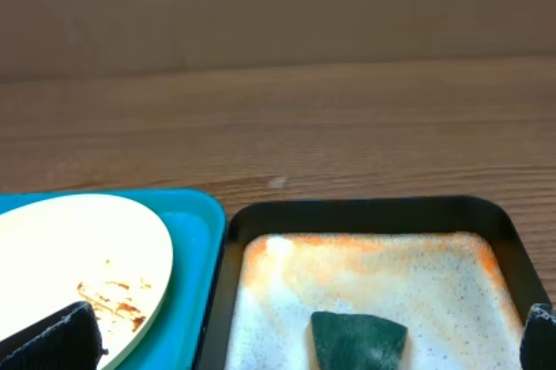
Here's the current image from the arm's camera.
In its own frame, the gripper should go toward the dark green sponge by 2.7cm to the right and 11.1cm down.
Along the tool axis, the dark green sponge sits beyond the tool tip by 10.4cm.
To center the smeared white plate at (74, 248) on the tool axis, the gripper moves 18.4cm to the left and 13.0cm down.
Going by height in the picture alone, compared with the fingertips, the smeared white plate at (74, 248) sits higher.
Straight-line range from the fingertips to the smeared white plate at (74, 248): 30.9cm.
